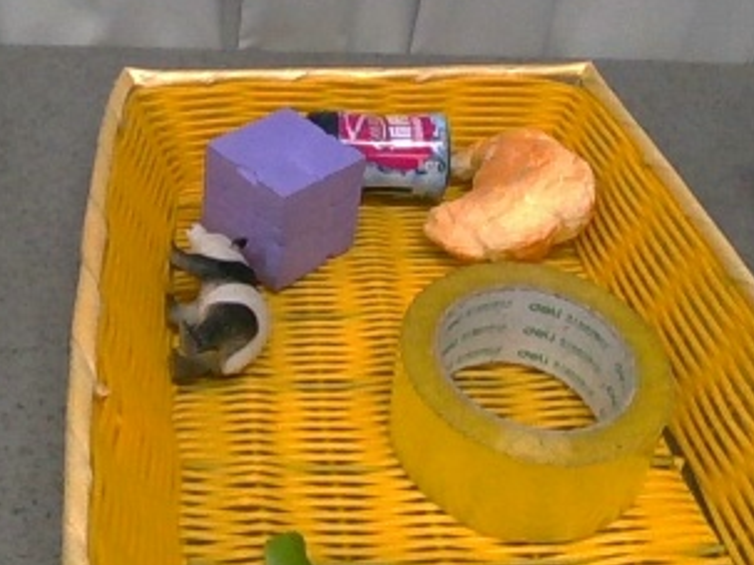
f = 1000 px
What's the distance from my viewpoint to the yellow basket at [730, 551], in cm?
38.7

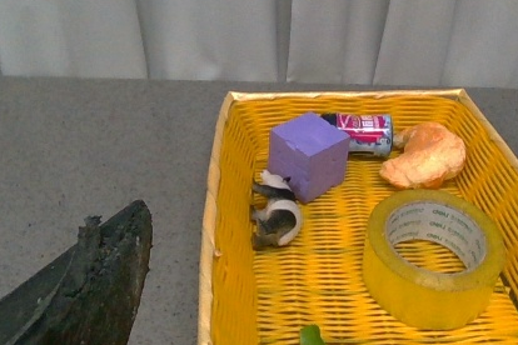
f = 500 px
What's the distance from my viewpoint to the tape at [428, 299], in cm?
36.7

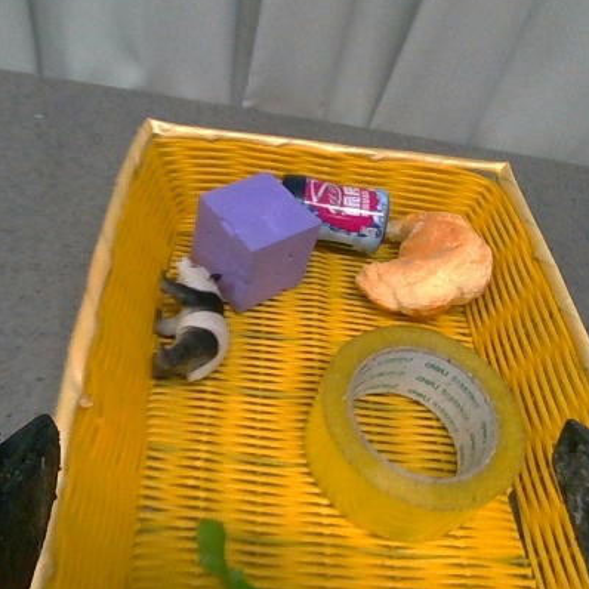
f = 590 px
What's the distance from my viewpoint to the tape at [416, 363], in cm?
34.4

